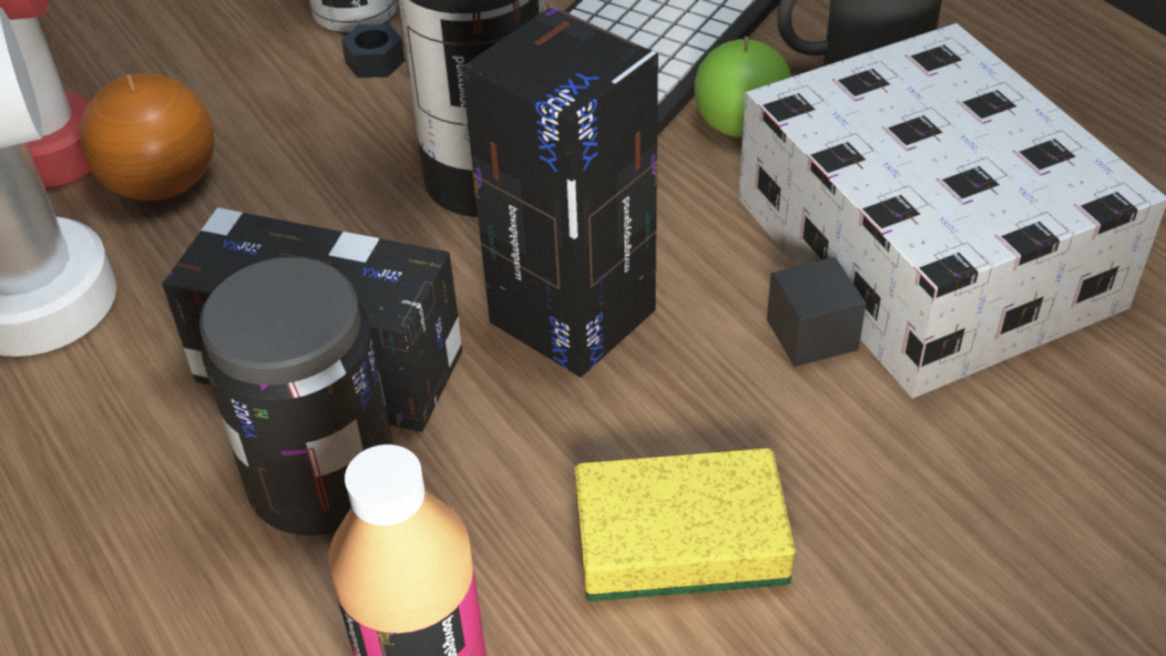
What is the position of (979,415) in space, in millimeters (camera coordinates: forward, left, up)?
(786, -222, -49)

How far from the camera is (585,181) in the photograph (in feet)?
2.351

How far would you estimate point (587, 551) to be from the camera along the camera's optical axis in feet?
2.276

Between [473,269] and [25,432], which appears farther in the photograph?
[473,269]

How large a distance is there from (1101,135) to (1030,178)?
0.646 feet

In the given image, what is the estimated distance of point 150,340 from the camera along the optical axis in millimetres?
845

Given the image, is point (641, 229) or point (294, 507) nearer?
point (294, 507)

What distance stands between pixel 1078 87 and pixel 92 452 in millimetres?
700

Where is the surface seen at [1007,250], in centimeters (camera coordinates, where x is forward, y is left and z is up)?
(75.1, -22.7, 4.2)

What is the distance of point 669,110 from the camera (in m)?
0.967

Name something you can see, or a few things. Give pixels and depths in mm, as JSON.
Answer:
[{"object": "cube", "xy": [815, 311], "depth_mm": 789}, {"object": "sponge", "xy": [682, 525], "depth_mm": 703}]

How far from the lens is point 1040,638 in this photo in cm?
68.6

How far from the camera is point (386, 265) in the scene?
30.15 inches

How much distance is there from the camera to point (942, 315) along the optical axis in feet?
2.467

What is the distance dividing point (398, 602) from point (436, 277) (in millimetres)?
236

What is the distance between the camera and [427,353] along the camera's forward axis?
0.770 meters

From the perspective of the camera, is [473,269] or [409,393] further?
[473,269]

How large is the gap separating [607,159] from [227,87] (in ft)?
1.352
